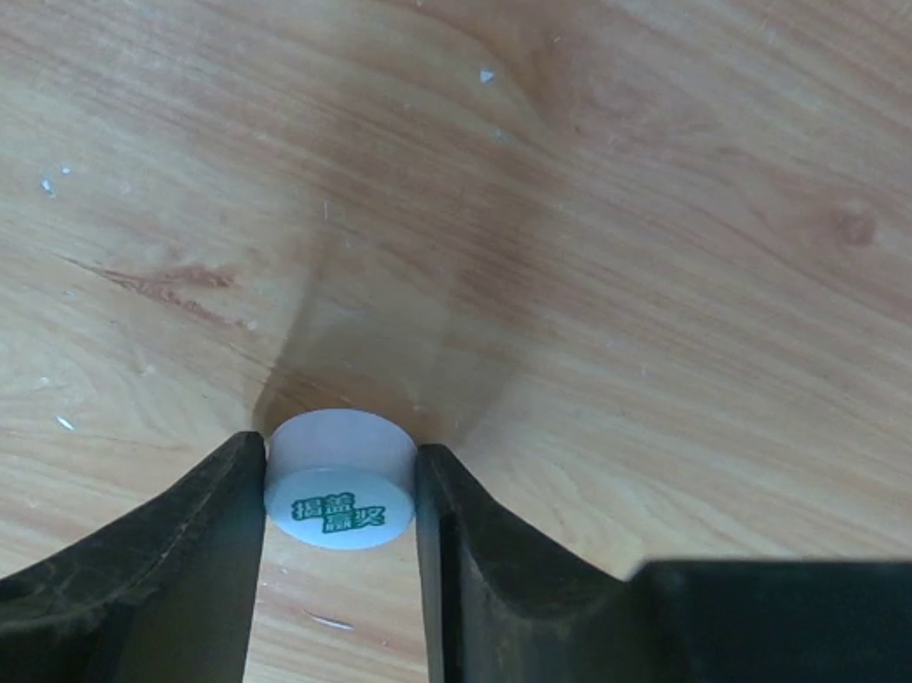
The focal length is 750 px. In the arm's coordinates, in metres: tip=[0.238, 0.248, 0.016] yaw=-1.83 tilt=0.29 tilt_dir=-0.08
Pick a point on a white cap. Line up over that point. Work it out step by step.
White cap: pixel (341, 456)
Where the gripper would land: (338, 451)
Offset right in the picture: about 0.001 m
Offset up in the picture: about 0.007 m
Picture right, in the arm's axes = (cos(yaw), sin(yaw)) = (cos(-1.83), sin(-1.83)) = (-0.256, -0.967)
Picture up, in the arm's axes = (-sin(yaw), cos(yaw)) = (0.967, -0.256)
Move = offset right * picture right + offset up * picture up = 0.001 * (-0.256, -0.967) + 0.007 * (0.967, -0.256) = (0.007, -0.003) m
New position = tip + move = (0.238, 0.248) + (0.007, -0.003) = (0.245, 0.245) m
Distance to move = sqrt(0.007^2 + (-0.003)^2) = 0.008 m
Lined up to begin with (within 0.02 m)? 0.008 < 0.02, so yes
